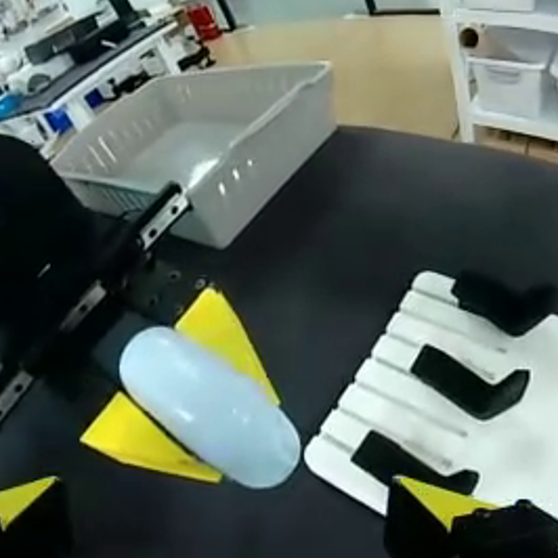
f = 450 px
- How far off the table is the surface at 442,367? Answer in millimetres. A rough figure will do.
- 31 mm
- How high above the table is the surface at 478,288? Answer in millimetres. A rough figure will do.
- 32 mm
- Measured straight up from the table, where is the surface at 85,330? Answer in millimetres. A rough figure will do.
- 142 mm
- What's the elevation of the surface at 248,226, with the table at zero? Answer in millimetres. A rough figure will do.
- 0 mm
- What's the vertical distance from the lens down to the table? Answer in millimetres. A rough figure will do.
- 248 mm
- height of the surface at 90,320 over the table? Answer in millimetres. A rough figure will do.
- 144 mm
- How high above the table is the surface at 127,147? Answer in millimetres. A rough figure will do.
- 18 mm
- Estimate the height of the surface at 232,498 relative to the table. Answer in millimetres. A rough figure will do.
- 0 mm
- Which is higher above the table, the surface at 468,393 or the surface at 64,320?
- the surface at 64,320
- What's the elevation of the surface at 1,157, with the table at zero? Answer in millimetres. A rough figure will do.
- 214 mm
